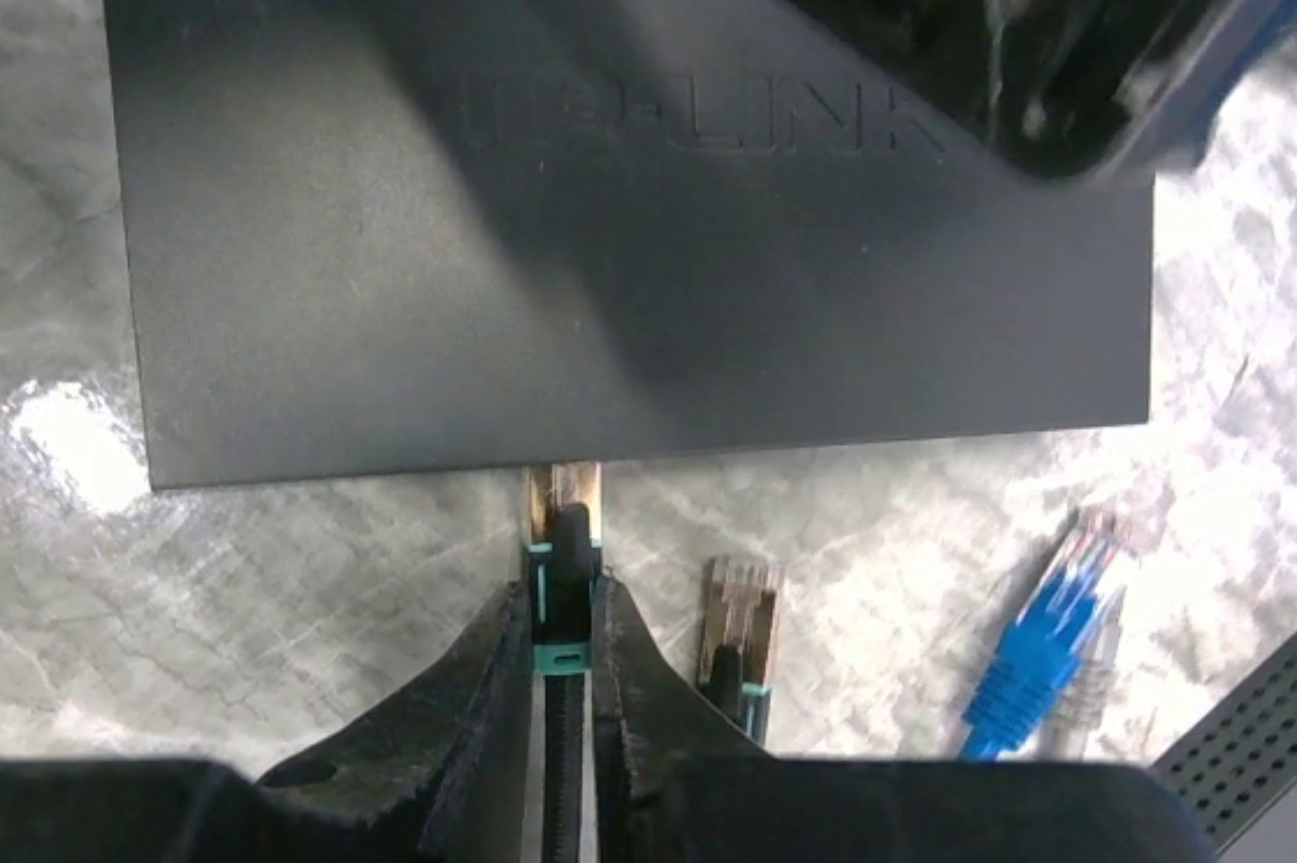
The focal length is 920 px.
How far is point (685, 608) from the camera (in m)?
0.165
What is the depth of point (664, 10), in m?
0.125
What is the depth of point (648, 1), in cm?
12.5
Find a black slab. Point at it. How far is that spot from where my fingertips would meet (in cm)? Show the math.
Where the fingertips would meet: at (559, 599), depth ≈ 14.9 cm
Black slab: at (479, 200), depth ≈ 12.4 cm
Forward = object depth − fingertip depth = 12.4 − 14.9 = -2.5 cm
Right of the fingertips ≈ -1.0 cm
Down from the fingertips ≈ -5.7 cm
Total distance = √(forward² + right² + down²) = √((-2.5)² + (-1.0)² + (-5.7)²) = 6.3 cm
